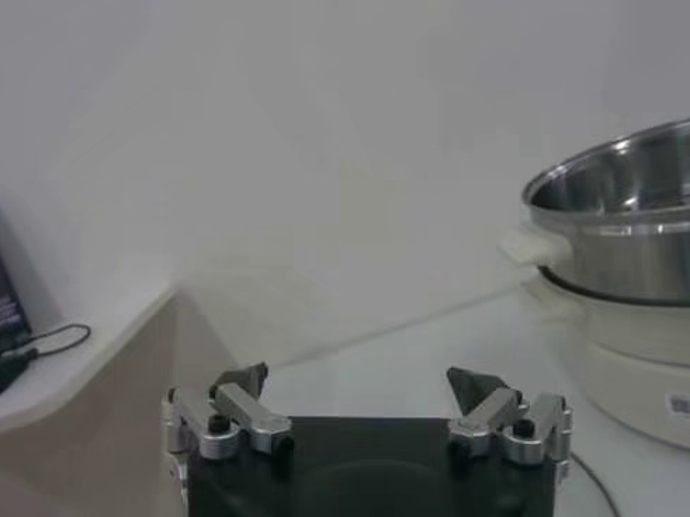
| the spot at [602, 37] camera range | 651 millimeters |
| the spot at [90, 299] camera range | 776 millimeters |
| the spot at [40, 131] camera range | 699 millimeters |
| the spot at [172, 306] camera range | 776 millimeters |
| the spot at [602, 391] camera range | 439 millimeters |
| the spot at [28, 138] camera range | 702 millimeters |
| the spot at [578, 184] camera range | 515 millimeters |
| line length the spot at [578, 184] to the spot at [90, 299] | 755 millimeters |
